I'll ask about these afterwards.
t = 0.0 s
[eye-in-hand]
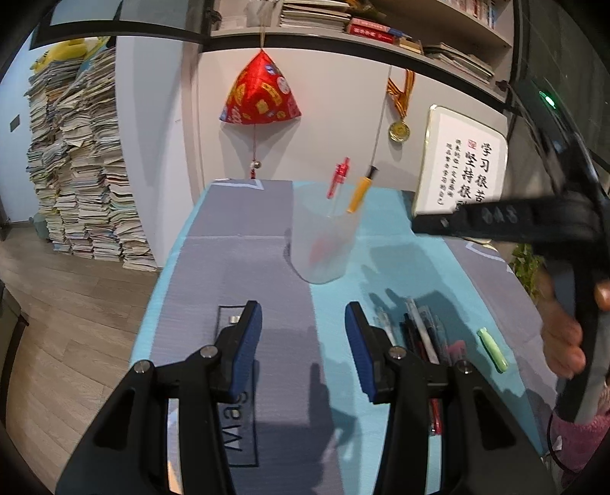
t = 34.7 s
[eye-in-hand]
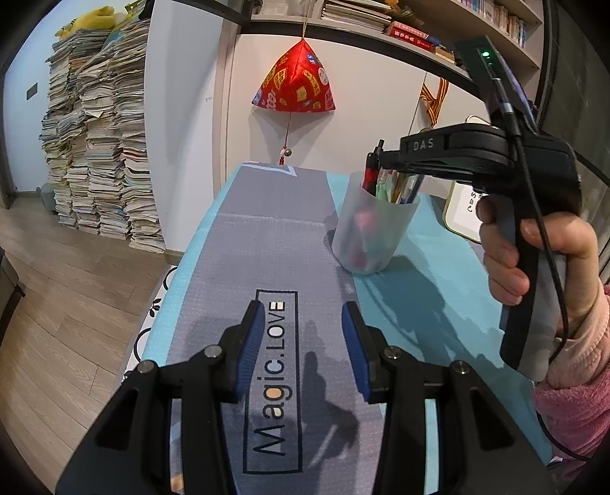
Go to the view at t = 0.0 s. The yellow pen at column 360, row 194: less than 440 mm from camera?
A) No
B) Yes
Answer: B) Yes
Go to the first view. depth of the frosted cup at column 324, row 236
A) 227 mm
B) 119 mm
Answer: A) 227 mm
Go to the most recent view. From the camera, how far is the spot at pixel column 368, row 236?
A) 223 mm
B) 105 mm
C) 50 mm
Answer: A) 223 mm
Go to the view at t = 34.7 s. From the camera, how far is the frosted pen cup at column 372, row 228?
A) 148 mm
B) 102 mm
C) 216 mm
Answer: C) 216 mm
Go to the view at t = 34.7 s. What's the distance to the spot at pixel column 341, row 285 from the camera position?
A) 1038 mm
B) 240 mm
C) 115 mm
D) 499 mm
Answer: B) 240 mm
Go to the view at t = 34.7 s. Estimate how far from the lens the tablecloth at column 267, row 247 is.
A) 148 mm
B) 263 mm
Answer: B) 263 mm
